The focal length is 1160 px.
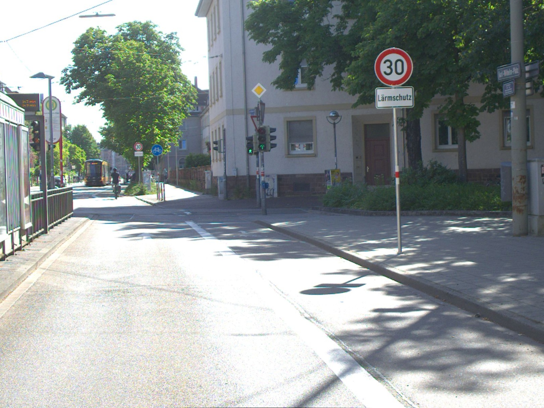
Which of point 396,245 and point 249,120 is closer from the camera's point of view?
point 396,245

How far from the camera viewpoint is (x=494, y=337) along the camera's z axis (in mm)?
10172

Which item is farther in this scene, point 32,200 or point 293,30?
point 293,30

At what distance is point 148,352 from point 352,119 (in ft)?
142

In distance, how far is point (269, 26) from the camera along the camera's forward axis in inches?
1880

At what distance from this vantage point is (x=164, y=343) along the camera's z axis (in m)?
10.0

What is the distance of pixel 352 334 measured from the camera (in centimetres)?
1044

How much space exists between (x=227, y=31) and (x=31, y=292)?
4397cm

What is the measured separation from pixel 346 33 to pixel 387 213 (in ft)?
57.4

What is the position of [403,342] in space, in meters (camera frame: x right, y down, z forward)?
(1.11, 1.17, 9.90)

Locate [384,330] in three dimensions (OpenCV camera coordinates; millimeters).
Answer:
(1022, 1149, 10656)

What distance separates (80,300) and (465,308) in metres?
4.38

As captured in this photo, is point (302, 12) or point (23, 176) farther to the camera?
point (302, 12)

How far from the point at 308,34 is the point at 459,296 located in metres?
35.8

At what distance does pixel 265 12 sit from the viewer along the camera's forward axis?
46.5 meters

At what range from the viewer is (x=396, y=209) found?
97.8ft

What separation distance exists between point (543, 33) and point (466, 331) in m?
14.2

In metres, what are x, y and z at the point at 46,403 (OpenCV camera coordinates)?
(-1.46, 1.28, 7.51)

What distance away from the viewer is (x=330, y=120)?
5244 cm

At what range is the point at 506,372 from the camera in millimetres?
8577

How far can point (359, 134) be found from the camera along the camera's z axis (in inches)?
2049

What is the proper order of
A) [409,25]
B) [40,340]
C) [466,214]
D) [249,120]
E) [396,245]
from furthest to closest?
[249,120], [409,25], [466,214], [396,245], [40,340]

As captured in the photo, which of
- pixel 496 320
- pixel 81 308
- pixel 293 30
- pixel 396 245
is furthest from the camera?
pixel 293 30
